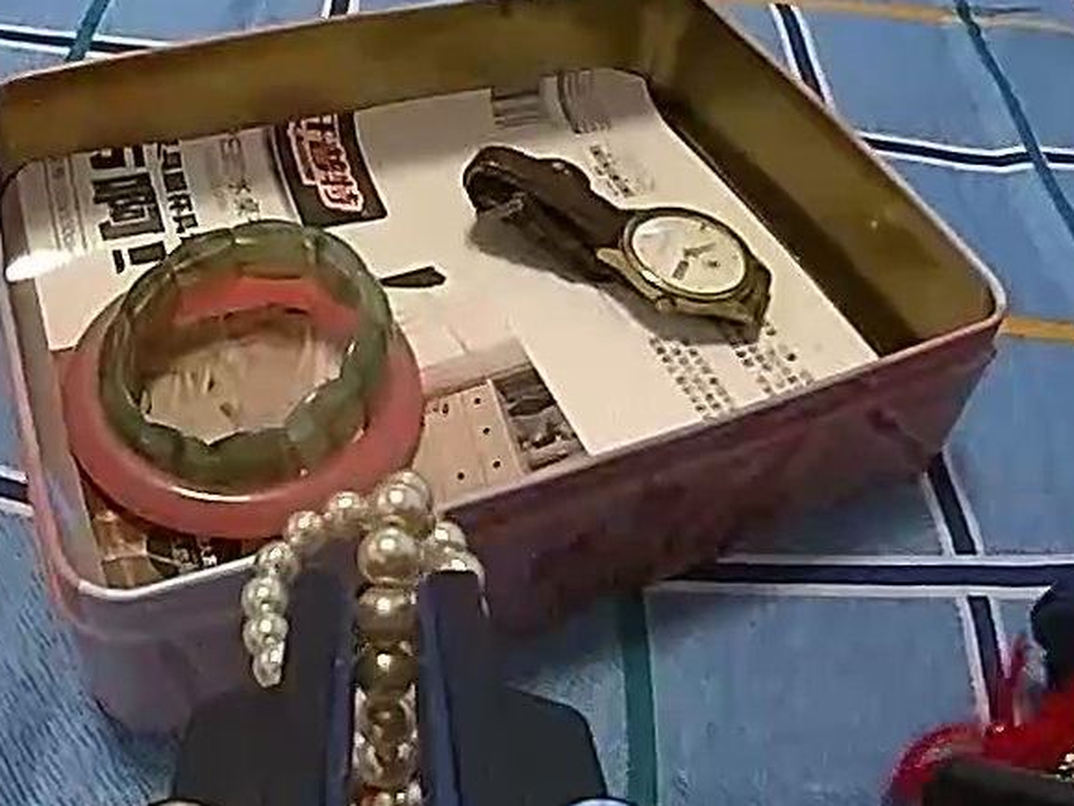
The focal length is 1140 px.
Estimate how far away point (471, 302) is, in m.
0.279
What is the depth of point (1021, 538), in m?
0.228
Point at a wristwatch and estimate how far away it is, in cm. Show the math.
Pixel: (684, 258)
Edges: (463, 180), (769, 292)
Span in the image = sqrt((769 - 463)^2 + (292 - 180)^2) = 326 px
Physical span ≈ 8.2 cm
Depth = focal length * physical span / span in the image = 1140 * 8.2 / 326 = 28.7 cm
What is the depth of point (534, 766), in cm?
8.7
